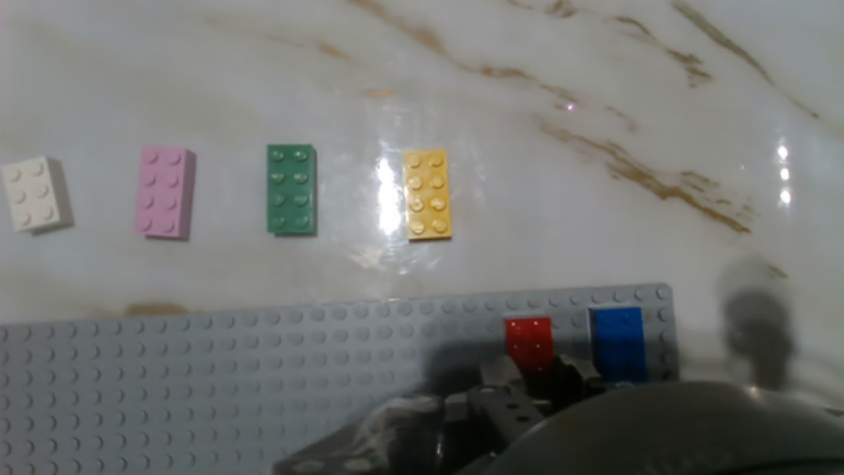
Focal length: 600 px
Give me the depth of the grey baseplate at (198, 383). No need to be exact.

21 cm.

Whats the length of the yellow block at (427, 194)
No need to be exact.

3 cm.

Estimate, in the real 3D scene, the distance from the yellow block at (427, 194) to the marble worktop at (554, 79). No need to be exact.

7 cm.

